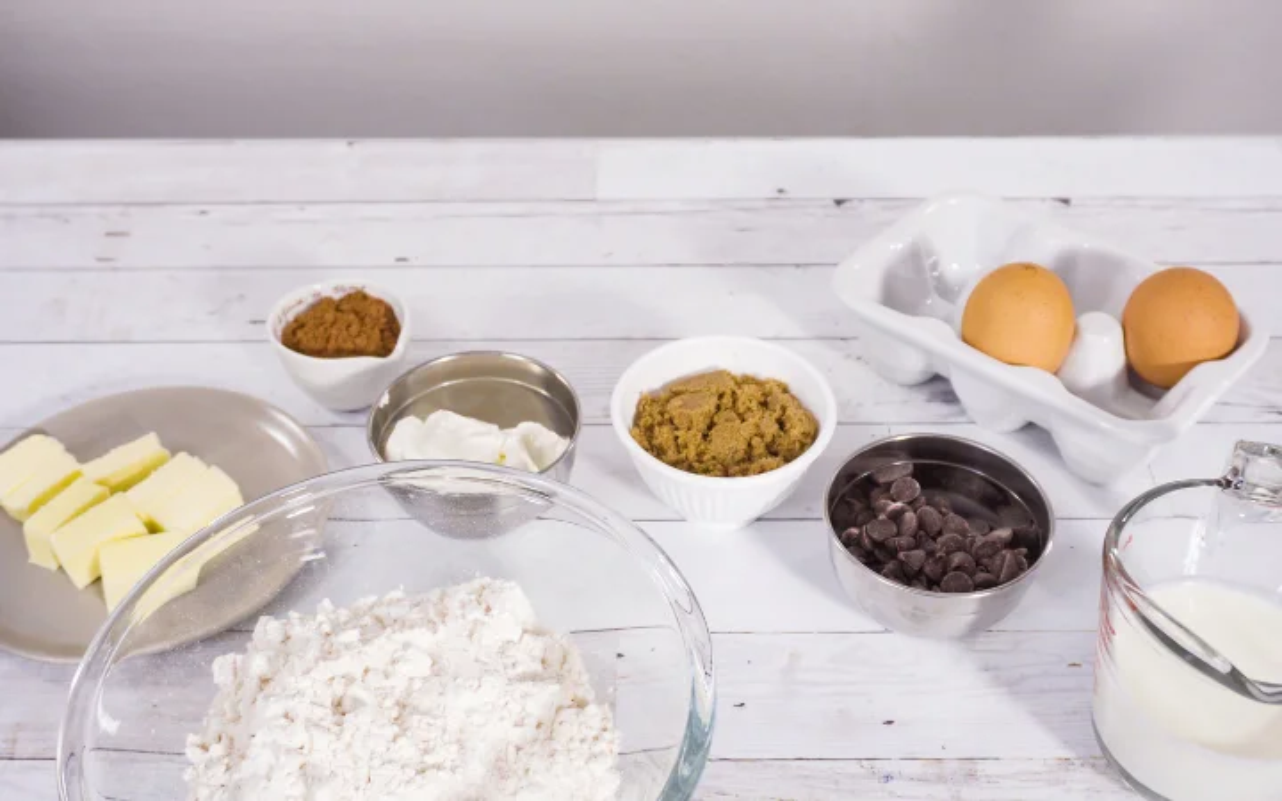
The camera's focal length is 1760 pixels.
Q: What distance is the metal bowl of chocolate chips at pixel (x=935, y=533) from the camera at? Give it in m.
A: around 0.625m
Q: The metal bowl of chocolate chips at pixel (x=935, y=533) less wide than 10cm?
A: yes
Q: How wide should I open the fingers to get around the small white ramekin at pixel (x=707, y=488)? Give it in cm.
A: around 8.4cm
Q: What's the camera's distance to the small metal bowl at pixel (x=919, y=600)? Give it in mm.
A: around 604mm
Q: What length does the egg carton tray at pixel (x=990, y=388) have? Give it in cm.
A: around 15.3cm
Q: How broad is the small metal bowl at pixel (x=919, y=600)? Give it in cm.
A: around 7.8cm
